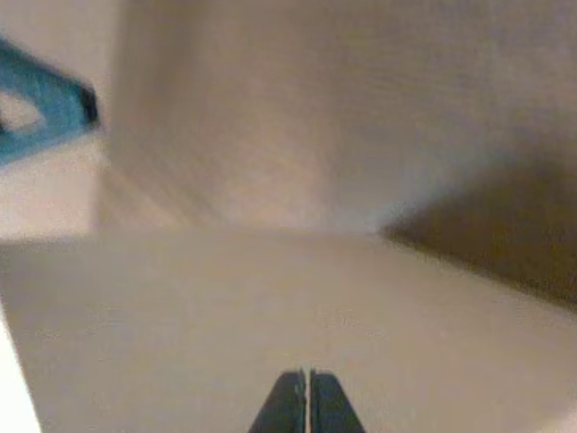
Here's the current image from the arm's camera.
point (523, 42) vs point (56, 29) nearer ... point (523, 42)
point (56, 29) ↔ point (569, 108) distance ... 80 cm
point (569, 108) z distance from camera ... 25 cm
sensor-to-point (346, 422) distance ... 7 cm
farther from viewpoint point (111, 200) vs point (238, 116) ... point (111, 200)
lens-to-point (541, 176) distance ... 26 cm
